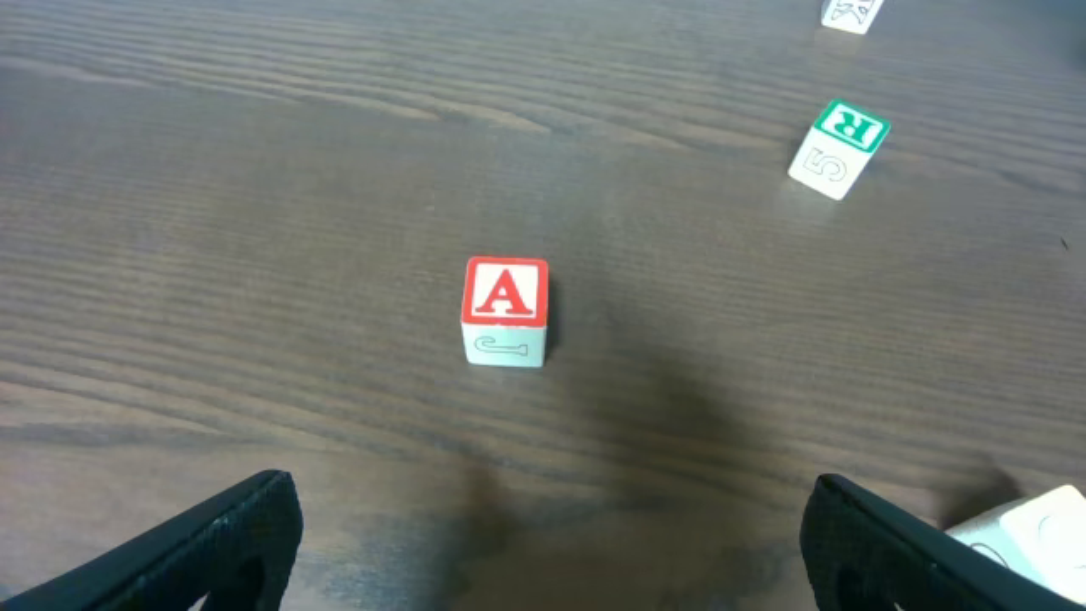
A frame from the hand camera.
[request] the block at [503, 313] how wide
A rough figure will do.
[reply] 0.03 m
